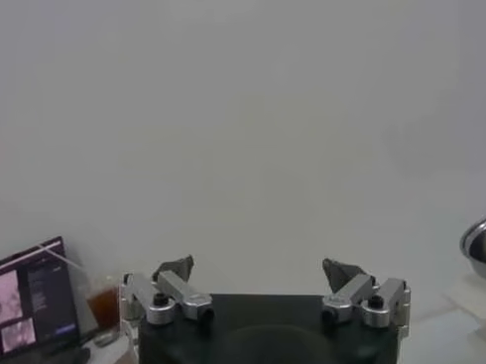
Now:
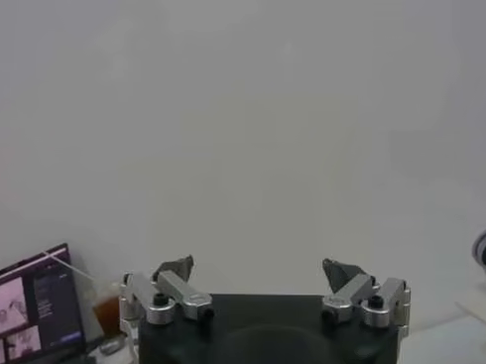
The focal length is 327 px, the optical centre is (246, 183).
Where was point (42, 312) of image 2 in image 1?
[36, 305]
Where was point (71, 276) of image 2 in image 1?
[66, 269]
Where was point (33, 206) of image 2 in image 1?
[27, 199]
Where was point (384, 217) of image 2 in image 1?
[376, 212]
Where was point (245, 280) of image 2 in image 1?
[239, 273]
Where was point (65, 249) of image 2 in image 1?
[60, 242]
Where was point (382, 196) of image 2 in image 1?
[375, 191]
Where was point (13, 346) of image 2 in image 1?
[7, 338]
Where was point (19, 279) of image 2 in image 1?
[13, 272]
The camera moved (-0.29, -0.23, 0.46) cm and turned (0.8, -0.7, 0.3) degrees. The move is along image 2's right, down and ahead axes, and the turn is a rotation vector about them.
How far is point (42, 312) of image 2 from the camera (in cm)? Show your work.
Match in image 1: (36, 305)
Lens distortion: small
With the camera's turn undone = (36, 305) rotated by (-0.8, 0.7, -0.3) degrees = (41, 310)
Parallax in y = 310 − 312 = -2 px, too small to triangulate
Depth by eye ≈ 79.9 cm
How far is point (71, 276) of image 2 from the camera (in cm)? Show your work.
Match in image 1: (66, 269)
Lens distortion: small
With the camera's turn undone = (66, 269) rotated by (-0.8, 0.7, -0.3) degrees = (71, 274)
Parallax in y = 274 − 276 = -2 px, too small to triangulate
Depth by eye ≈ 80.2 cm
